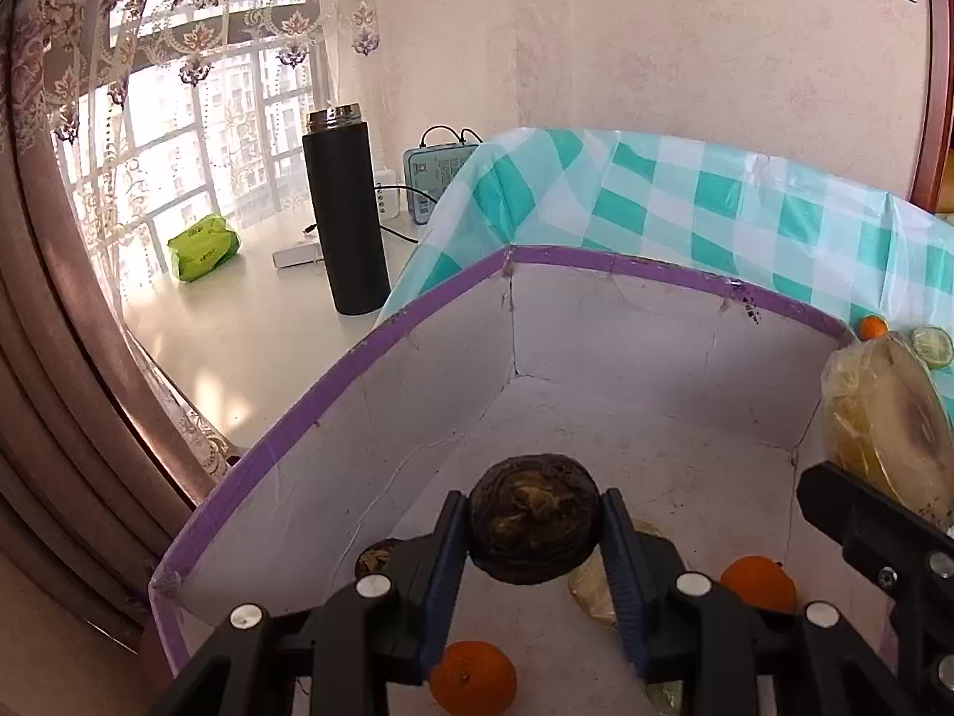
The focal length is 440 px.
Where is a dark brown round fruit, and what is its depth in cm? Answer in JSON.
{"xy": [535, 526], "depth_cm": 10.4}
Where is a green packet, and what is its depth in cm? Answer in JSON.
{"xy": [204, 248], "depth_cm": 56.4}
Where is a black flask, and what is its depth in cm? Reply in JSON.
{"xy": [346, 213], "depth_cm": 36.4}
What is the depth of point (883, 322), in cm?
39.2
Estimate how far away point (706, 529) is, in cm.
25.2
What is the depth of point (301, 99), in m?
0.855
